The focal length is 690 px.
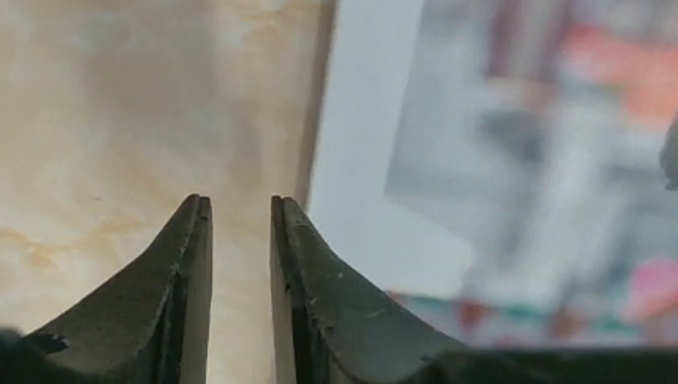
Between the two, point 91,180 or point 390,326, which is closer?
point 390,326

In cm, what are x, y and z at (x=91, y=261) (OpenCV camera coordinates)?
(-6.8, 1.9, 18.3)

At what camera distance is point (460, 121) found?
0.495 feet

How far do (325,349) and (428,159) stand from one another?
8.8cm

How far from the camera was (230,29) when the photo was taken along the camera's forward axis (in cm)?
14.6

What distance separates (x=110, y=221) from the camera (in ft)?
0.576

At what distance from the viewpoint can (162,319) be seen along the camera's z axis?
0.271 feet

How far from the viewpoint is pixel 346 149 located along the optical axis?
157mm

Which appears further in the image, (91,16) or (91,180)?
(91,180)

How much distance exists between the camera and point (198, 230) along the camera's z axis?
122 mm

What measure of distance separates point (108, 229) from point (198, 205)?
0.050 metres

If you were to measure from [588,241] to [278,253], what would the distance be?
78mm

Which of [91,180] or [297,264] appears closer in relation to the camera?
[297,264]

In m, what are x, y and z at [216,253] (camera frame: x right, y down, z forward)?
(-0.033, 0.016, 0.178)

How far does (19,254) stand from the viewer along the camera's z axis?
0.606 feet

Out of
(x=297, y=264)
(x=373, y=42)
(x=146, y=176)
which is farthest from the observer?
(x=146, y=176)

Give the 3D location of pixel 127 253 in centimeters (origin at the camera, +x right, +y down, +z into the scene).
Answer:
(-5.7, 1.6, 18.1)

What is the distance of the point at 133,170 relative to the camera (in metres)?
0.167

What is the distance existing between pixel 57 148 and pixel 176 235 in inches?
2.65

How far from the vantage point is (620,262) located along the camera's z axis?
167mm

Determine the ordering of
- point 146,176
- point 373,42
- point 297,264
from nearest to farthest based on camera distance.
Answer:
point 297,264, point 373,42, point 146,176

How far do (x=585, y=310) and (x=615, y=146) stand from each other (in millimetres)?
44

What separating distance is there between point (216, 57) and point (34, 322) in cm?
10.5
